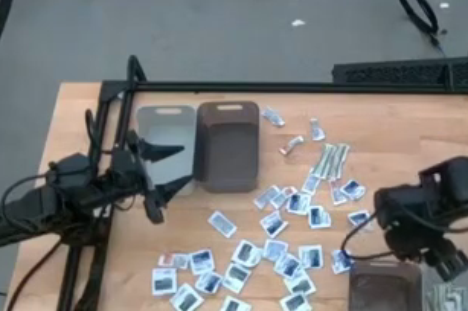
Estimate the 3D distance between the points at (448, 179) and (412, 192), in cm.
5.6
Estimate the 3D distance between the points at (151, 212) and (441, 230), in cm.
48.7
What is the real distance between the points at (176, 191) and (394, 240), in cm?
40.8
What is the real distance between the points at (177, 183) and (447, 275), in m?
0.49
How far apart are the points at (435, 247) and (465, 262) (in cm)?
5.3
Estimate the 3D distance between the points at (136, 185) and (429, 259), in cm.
52.3
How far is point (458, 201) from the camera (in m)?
0.67
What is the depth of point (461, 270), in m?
0.77
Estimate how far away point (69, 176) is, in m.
0.79
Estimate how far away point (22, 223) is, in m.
0.86
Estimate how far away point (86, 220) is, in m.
0.91
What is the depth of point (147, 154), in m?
0.92
